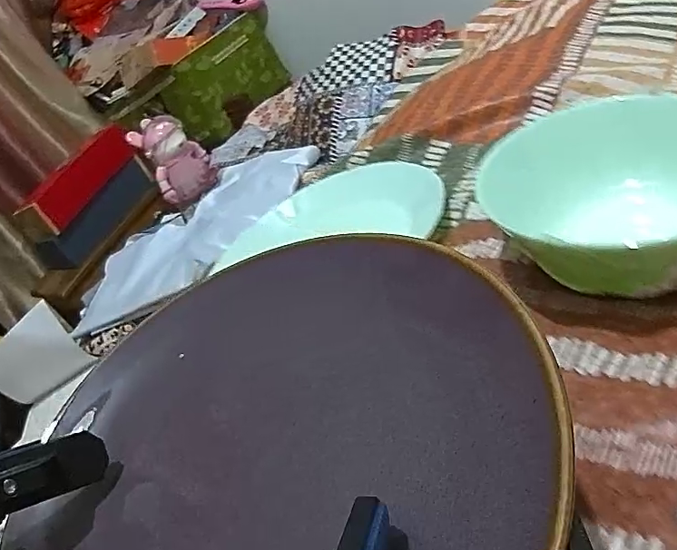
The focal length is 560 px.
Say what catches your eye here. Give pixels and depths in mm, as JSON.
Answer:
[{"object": "green bowl", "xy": [618, 196], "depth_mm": 272}]

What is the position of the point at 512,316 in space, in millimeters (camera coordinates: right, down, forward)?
(41, 9, 127)

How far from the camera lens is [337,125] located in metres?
1.050

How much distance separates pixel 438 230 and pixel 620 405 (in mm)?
185

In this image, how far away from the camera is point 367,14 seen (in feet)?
5.410

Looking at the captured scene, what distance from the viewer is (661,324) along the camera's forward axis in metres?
0.199

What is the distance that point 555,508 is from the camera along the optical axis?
0.089 metres

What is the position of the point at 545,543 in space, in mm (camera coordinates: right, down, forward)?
(36, 47, 86)

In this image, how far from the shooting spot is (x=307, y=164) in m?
0.944

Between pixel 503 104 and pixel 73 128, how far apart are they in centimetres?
160.2

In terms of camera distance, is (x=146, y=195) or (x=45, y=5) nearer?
(x=146, y=195)

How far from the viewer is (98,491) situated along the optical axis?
0.569 feet

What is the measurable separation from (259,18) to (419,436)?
190.1cm

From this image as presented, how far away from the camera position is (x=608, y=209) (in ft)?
0.889

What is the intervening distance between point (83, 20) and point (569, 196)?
205.8cm

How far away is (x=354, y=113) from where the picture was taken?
3.409ft

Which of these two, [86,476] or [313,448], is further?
[86,476]

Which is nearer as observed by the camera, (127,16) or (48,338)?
(48,338)
